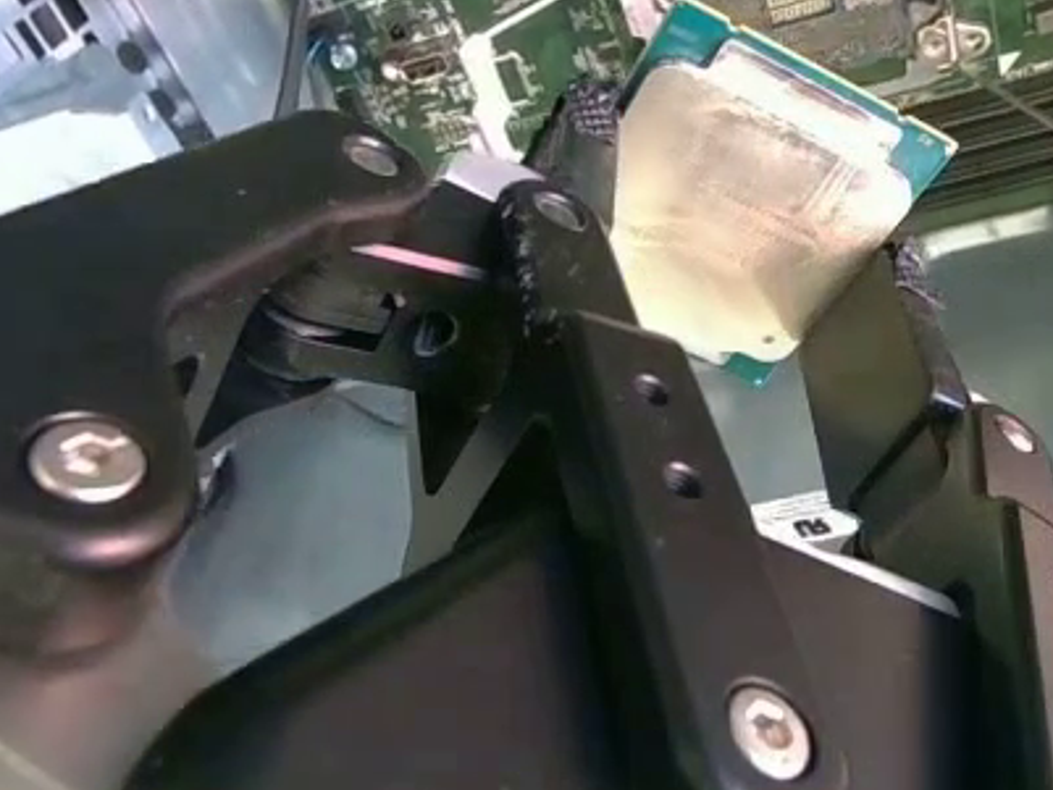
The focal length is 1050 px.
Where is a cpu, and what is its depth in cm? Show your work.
Location: (749, 195)
Edge pixels: (617, 133), (859, 265)
Span in pixels = sqrt((859 - 617)^2 + (265 - 133)^2) = 276 px
True span: about 4.0 cm
Distance from the camera = focal length * true span / span in pixels = 1050 * 4.0 / 276 = 15.2 cm
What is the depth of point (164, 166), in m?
0.087
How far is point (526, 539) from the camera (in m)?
0.076
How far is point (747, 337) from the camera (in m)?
0.161
